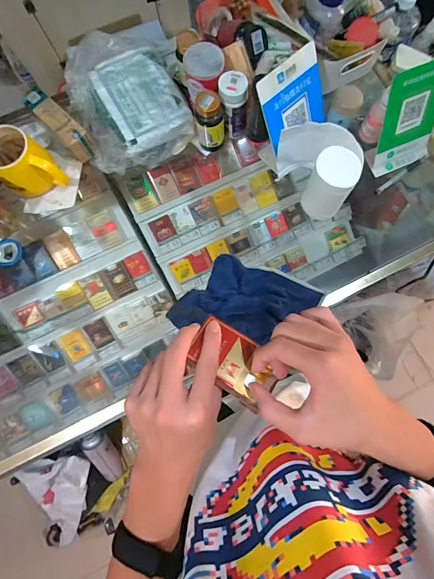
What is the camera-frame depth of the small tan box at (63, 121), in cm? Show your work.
Edges: (29, 91), (92, 158)
Real size parallel to the image plane ≈ 16.4 cm
Size in the image = √((92 − 29)² + (158 − 91)²) = 92 px
Focal length ≈ 330 px
Depth = focal length × real size ÷ size in the image = 330 × 16.4 ÷ 92 = 58.8 cm
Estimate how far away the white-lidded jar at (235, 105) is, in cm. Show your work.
Edges: (233, 70), (233, 139)
Real size parallel to the image plane ≈ 12.1 cm
Size in the image = 139 − 70 = 69 px
Depth = focal length × real size ÷ size in the image = 330 × 12.1 ÷ 69 = 57.9 cm
